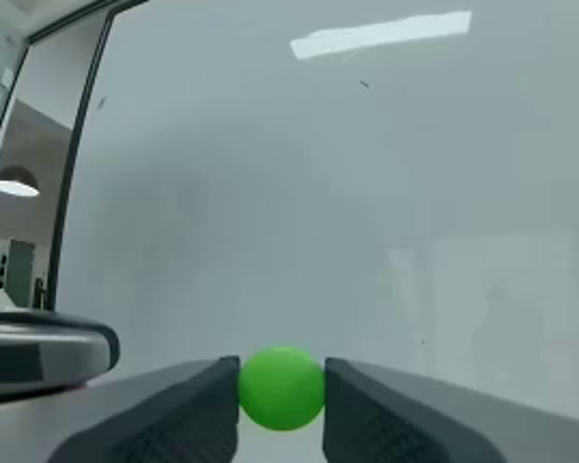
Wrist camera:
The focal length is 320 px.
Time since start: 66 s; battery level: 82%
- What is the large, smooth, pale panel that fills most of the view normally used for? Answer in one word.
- Writing
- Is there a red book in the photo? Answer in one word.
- No
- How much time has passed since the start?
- 66 seconds have passed since the start.
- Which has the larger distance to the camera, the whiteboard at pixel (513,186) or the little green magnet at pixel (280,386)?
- The whiteboard
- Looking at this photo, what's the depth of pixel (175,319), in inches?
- Approx. 13 inches
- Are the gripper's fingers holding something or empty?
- Holding something
